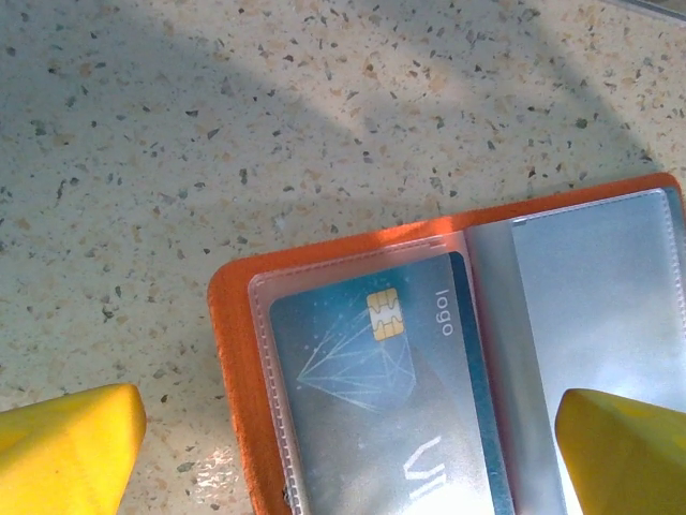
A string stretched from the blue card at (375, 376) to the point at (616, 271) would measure 3 in.
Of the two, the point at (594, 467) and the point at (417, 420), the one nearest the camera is the point at (594, 467).
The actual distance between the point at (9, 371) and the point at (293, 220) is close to 3 in.
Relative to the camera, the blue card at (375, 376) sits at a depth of 4 in.
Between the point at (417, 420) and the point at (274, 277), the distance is 2 in.
